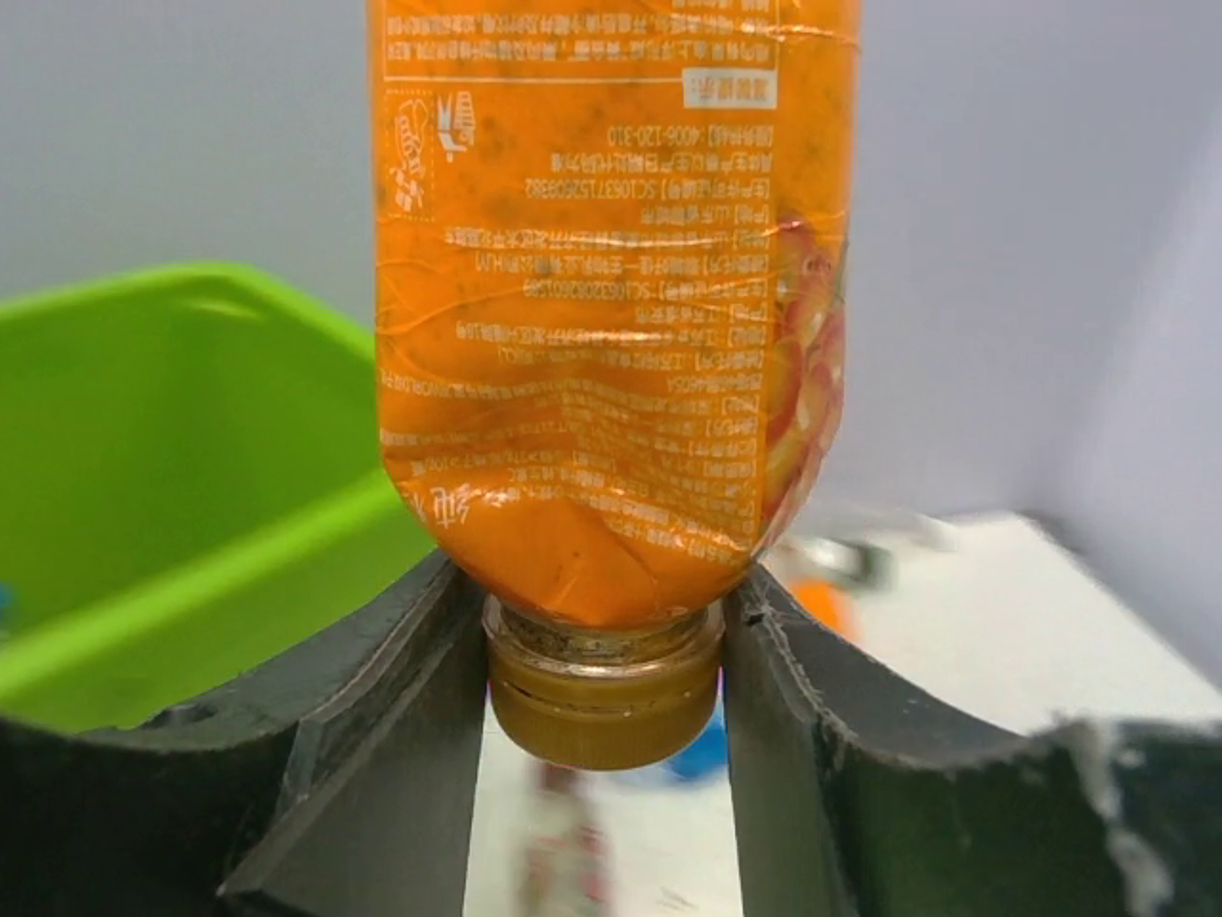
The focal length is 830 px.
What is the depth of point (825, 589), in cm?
79.6
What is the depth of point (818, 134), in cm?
9.3
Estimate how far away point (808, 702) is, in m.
0.08
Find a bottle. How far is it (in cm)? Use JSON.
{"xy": [610, 134], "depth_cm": 8.6}
